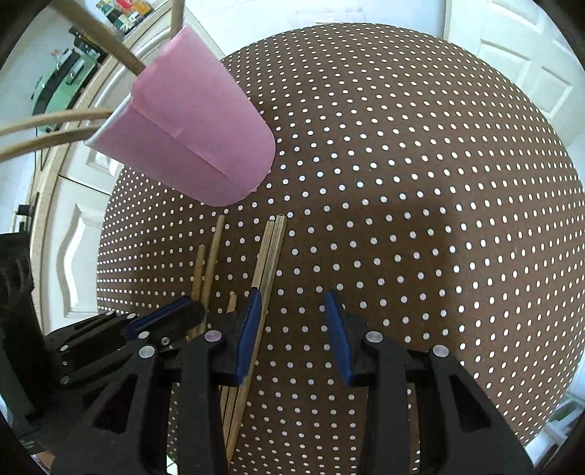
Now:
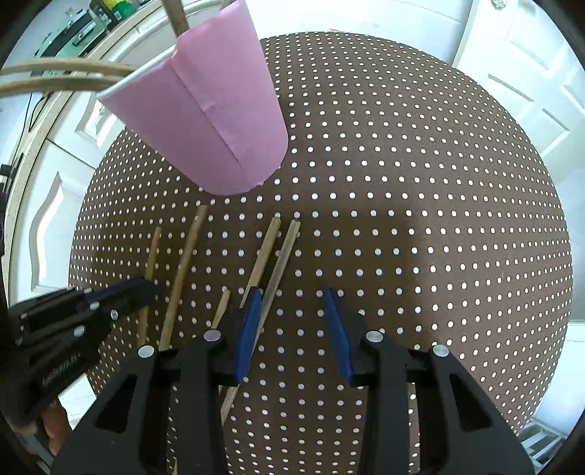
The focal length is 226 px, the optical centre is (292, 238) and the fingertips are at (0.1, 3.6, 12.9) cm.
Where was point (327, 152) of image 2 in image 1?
[313, 148]
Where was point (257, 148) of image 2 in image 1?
[239, 158]
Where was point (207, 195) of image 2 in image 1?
[208, 208]
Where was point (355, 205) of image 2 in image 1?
[346, 197]
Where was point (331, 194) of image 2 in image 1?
[320, 190]
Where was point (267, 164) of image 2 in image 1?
[257, 170]
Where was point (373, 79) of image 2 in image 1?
[353, 67]
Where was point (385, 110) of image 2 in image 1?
[368, 96]
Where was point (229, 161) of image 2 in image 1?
[216, 175]
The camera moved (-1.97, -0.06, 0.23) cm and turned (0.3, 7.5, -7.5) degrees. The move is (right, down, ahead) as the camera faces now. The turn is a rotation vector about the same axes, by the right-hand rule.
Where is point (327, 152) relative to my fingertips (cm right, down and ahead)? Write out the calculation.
Same point in image 1: (313, 148)
Lens distortion: small
Without the rotation = (313, 148) rotated by (-0.3, -7.5, 7.5) degrees = (295, 152)
Shift in x = 295 - 327 = -32 px
Pixels from centre = 295 - 292 = 3 px
Depth = (focal length * move right - pixels from centre * move ahead) / shift = (226 * (-1.97) - 3 * 0.23) / (-32) = (-445.22 - 0.69) / (-32) = -445.91 / (-32) = 13.9 cm
Right of the camera ~ 2.3 cm
Down from the camera ~ -5.7 cm
Offset = (right, down, depth) - fingertips = (2.3, -5.7, 13.9) - (0.1, 3.6, 12.9) = (2.2, -9.3, 1.0) cm
Between the fingers? no
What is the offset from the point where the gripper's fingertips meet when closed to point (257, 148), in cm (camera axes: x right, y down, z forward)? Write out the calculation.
Same point in image 1: (239, 158)
Lens distortion: small
Without the rotation = (239, 158) rotated by (-0.3, -7.5, 7.5) degrees = (218, 148)
Shift in x = 218 - 257 = -39 px
Pixels from centre = 218 - 292 = -74 px
Depth = (focal length * move right - pixels from centre * move ahead) / shift = (226 * (-1.97) - (-74) * 0.23) / (-39) = (-445.22 - (-17.02)) / (-39) = -428.2 / (-39) = 11.0 cm
Right of the camera ~ -1.8 cm
Down from the camera ~ -4.7 cm
Offset = (right, down, depth) - fingertips = (-1.8, -4.7, 11.0) - (0.1, 3.6, 12.9) = (-1.9, -8.3, -1.9) cm
Between the fingers? no
